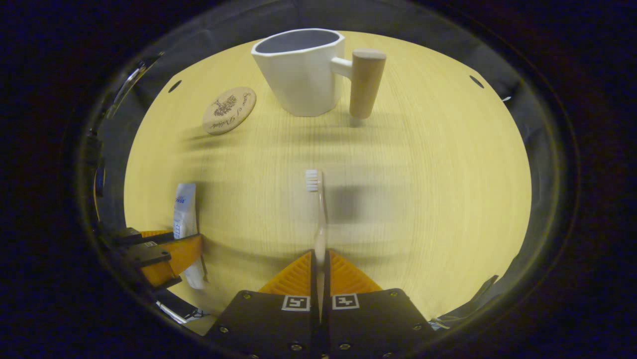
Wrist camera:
In camera coordinates, the toothbrush at (320, 242) has a depth of 6 inches.
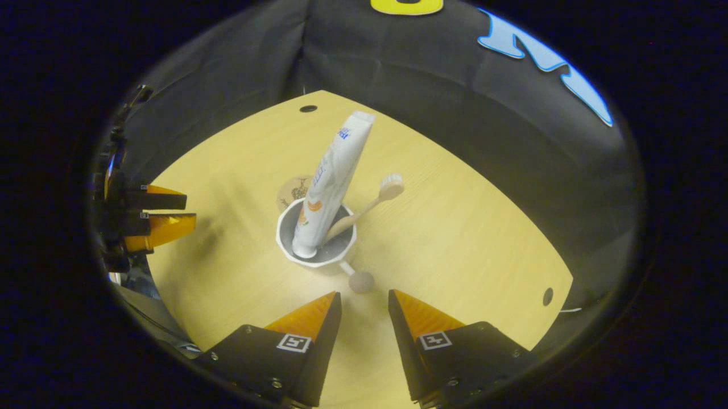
In camera coordinates, point (259, 276) has a depth of 9 inches.
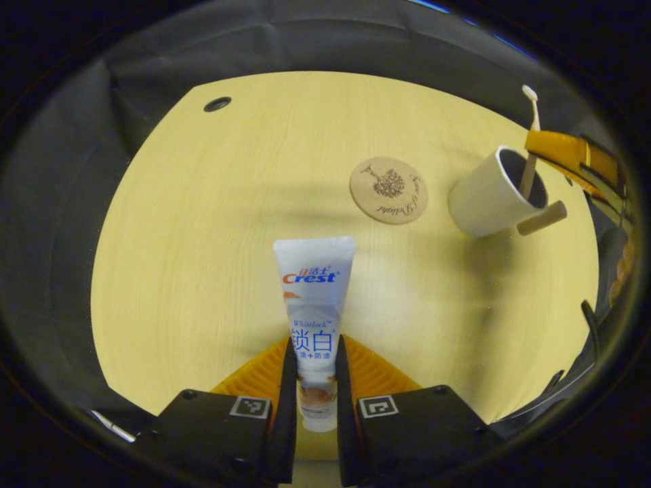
In camera coordinates, point (264, 219) has a depth of 7 inches.
